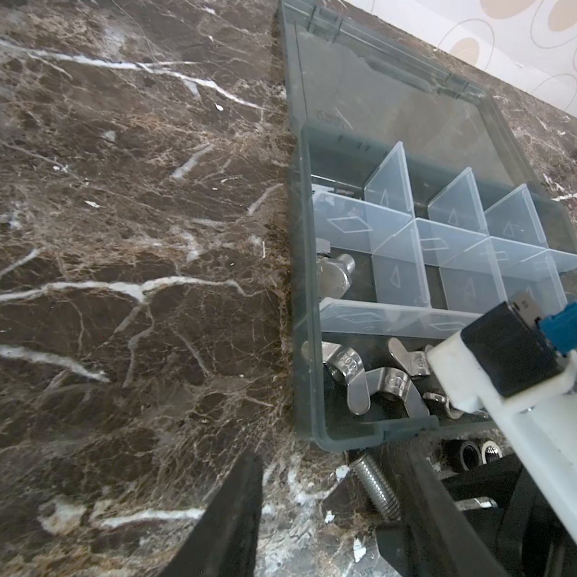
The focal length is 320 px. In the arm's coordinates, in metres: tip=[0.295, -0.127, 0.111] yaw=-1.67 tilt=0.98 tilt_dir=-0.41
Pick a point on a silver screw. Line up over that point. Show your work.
Silver screw: pixel (370, 475)
Going straight down, the gripper lands at: (248, 464)
Gap right in the picture ~ 0.074 m
Gap up in the picture ~ -0.007 m
Picture right, in the arm's axes = (cos(yaw), sin(yaw)) = (cos(-1.67), sin(-1.67)) = (-0.099, -0.995)
Picture up, in the arm's axes = (-sin(yaw), cos(yaw)) = (0.995, -0.099)
Move = gap right * picture right + gap up * picture up = 0.074 * (-0.099, -0.995) + (-0.007) * (0.995, -0.099) = (-0.014, -0.073) m
New position = tip + move = (0.295, -0.127) + (-0.014, -0.073) = (0.281, -0.200) m
Distance to move = sqrt((-0.014)**2 + (-0.073)**2) = 0.074 m
Lined up already (within 0.02 m)? 0.074 >= 0.02, so no
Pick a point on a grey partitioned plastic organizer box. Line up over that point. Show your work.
Grey partitioned plastic organizer box: pixel (451, 253)
Going straight down, the gripper lands at: (248, 464)
Gap right in the picture ~ 0.147 m
Gap up in the picture ~ 0.145 m
Picture right, in the arm's axes = (cos(yaw), sin(yaw)) = (cos(-1.67), sin(-1.67)) = (-0.099, -0.995)
Picture up, in the arm's axes = (-sin(yaw), cos(yaw)) = (0.995, -0.099)
Move = gap right * picture right + gap up * picture up = 0.147 * (-0.099, -0.995) + 0.145 * (0.995, -0.099) = (0.130, -0.161) m
New position = tip + move = (0.295, -0.127) + (0.130, -0.161) = (0.425, -0.288) m
Distance to move = sqrt(0.130**2 + (-0.161)**2) = 0.207 m
Lined up already (within 0.02 m)? 0.207 >= 0.02, so no
